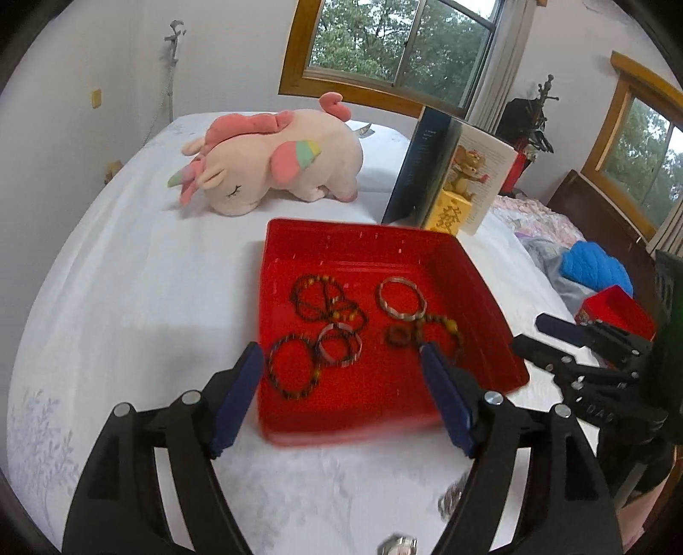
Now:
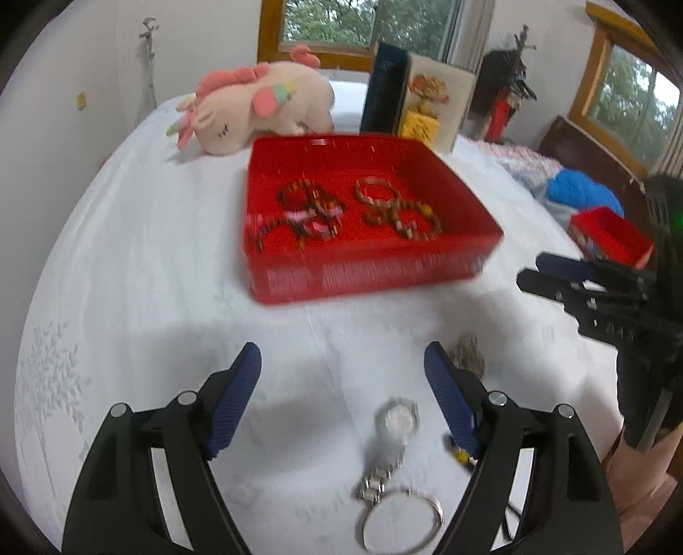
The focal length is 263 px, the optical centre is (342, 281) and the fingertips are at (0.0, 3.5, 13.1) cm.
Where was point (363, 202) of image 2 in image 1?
[385, 312]
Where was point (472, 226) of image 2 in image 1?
[497, 357]
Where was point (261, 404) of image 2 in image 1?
[273, 539]
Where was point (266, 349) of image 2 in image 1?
[276, 490]
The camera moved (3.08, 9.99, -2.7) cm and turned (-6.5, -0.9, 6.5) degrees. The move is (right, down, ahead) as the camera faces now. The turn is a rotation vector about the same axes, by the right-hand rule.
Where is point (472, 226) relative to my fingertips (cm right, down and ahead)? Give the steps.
In image 1: (497, 357)
Lens distortion: too large to triangulate
Depth by eye ≈ 27.5 cm
Right of the camera ≈ 15.2 cm
Down from the camera ≈ -6.3 cm
Offset = (right, down, depth) - fingertips = (15.2, -6.3, 27.5) - (0.0, 3.5, 13.1) = (15.2, -9.8, 14.4) cm
Between the fingers? no
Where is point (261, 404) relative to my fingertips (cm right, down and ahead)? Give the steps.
In image 1: (273, 539)
Lens distortion: too large to triangulate
Depth by eye ≈ 17.5 cm
Right of the camera ≈ -6.1 cm
Down from the camera ≈ 9.2 cm
Offset = (right, down, depth) - fingertips = (-6.1, 9.2, 17.5) - (0.0, 3.5, 13.1) = (-6.1, 5.7, 4.4) cm
Between the fingers? no
